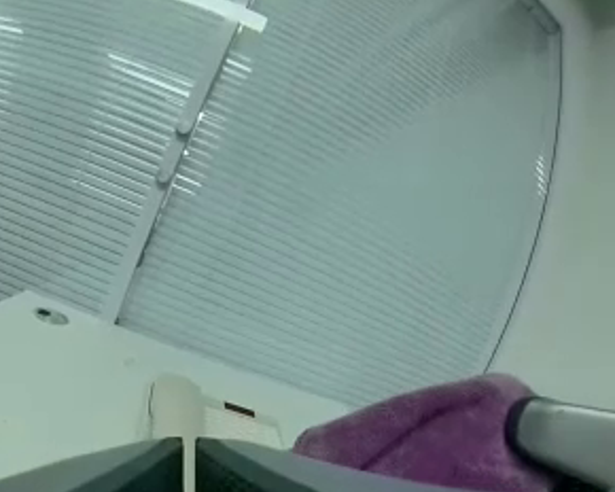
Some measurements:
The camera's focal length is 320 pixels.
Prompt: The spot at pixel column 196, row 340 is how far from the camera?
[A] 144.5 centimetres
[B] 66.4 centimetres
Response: [B] 66.4 centimetres

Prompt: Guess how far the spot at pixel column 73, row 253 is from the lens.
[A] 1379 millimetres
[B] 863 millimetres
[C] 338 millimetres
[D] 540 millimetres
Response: [D] 540 millimetres

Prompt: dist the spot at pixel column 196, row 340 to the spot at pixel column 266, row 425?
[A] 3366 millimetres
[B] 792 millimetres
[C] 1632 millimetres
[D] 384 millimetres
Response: [D] 384 millimetres

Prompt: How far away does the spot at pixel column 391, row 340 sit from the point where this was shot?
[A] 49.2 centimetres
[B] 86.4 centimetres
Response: [B] 86.4 centimetres

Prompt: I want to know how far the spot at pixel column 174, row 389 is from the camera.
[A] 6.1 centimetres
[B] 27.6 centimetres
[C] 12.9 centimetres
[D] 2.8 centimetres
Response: [B] 27.6 centimetres

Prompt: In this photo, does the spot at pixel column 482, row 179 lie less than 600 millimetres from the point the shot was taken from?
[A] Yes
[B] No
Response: [B] No

